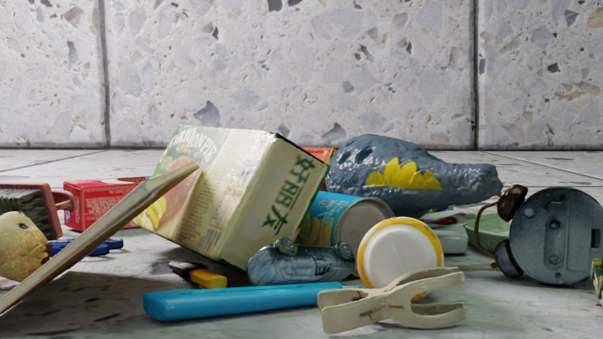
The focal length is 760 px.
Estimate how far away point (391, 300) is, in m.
0.493
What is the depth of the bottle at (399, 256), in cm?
58.5
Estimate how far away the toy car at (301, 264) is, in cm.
59.4
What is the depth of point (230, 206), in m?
0.667
